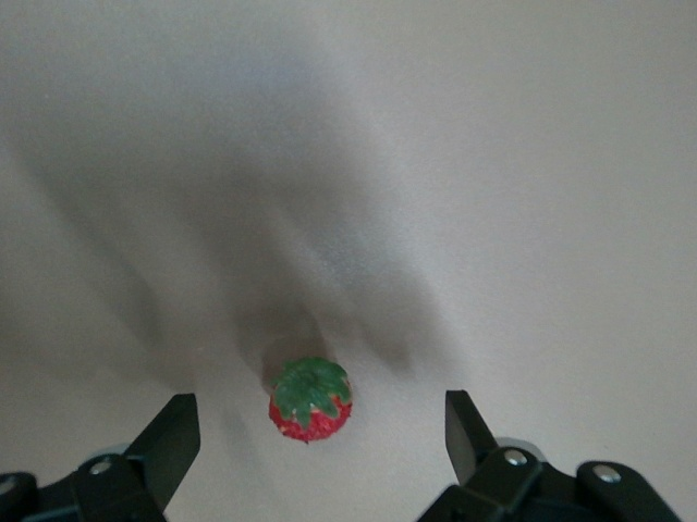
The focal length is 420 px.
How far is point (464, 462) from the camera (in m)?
0.124
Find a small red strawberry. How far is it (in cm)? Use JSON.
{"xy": [310, 402], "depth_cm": 14.9}
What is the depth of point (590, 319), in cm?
18.9
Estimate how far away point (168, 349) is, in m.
0.167
